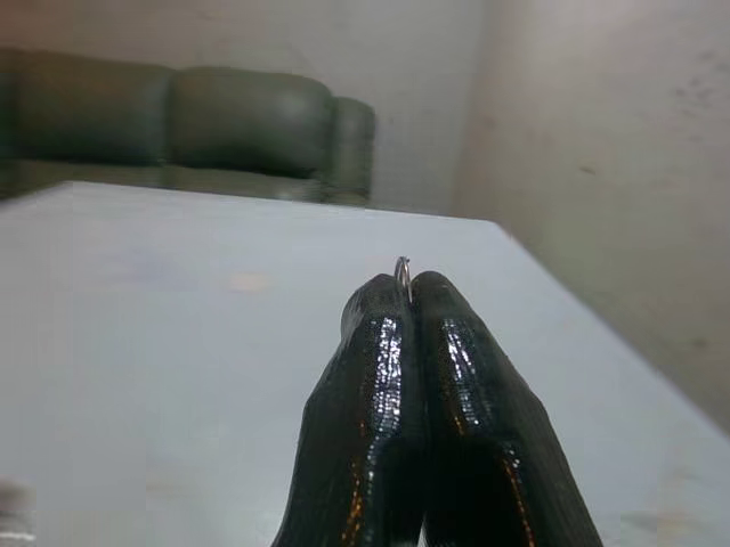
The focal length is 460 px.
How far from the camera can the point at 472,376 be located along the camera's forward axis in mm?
65

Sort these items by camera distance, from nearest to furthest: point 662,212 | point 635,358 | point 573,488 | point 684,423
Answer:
point 573,488, point 684,423, point 635,358, point 662,212

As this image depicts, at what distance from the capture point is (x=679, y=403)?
36.3 cm

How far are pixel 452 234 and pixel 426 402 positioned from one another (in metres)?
0.745

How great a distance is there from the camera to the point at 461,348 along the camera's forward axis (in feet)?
0.226

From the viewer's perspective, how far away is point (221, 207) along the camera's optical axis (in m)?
0.853

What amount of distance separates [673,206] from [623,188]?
0.093 meters

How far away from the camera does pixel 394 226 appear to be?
0.833m

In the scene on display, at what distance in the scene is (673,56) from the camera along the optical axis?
787 mm

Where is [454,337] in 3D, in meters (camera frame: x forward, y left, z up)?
(0.070, -0.014, -0.011)

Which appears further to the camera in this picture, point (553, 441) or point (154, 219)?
point (154, 219)

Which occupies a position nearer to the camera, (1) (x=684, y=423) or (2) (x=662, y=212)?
(1) (x=684, y=423)

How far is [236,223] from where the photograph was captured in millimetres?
803

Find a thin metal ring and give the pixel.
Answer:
[400, 275]

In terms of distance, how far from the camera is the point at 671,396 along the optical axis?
1.221ft

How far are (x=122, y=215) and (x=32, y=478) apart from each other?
667 millimetres

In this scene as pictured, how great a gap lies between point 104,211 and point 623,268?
0.927 m

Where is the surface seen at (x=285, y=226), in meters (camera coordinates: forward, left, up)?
(0.807, 0.139, 0.074)
